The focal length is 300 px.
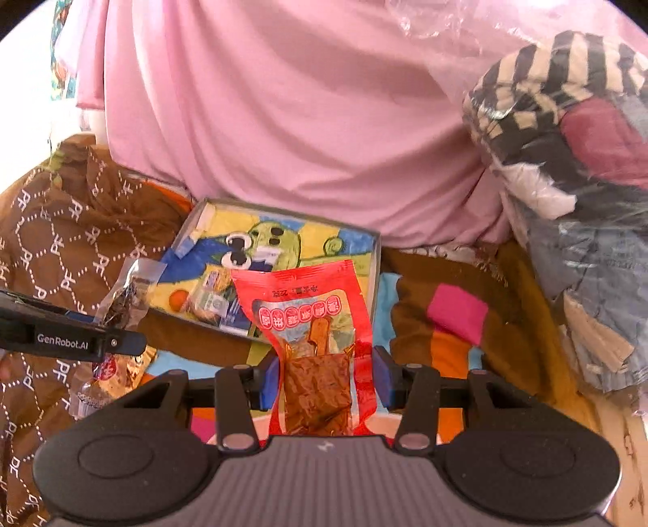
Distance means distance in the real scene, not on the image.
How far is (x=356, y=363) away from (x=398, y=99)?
483 mm

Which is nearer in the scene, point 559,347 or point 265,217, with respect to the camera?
point 559,347

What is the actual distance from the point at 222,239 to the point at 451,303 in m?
0.406

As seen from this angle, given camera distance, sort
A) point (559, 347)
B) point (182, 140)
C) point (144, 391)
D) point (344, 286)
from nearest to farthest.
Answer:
1. point (144, 391)
2. point (344, 286)
3. point (559, 347)
4. point (182, 140)

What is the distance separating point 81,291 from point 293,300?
1.410 ft

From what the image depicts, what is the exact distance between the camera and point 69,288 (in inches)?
14.09

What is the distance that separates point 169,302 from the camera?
1.391ft

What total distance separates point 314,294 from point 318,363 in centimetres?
3.9

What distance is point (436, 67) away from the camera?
0.323 m

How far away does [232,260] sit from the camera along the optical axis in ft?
1.664

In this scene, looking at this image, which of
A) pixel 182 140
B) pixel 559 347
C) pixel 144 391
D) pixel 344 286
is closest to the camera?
pixel 144 391

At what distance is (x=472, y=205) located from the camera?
52.5 centimetres

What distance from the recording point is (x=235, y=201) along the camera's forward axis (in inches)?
21.54

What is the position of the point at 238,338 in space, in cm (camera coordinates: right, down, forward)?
(-13.2, 8.4, 43.0)

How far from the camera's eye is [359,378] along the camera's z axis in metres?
0.133

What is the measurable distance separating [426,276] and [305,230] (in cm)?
23.8

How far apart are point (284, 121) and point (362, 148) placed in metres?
0.144

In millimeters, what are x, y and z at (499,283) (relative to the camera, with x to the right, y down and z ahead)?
(305, 2, 469)

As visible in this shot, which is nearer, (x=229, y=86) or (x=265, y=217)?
(x=229, y=86)

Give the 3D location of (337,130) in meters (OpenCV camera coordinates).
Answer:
(0.018, -0.261, 0.472)

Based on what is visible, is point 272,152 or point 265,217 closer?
point 272,152

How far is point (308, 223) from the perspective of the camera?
0.561m

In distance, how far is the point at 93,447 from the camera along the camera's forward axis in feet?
0.138
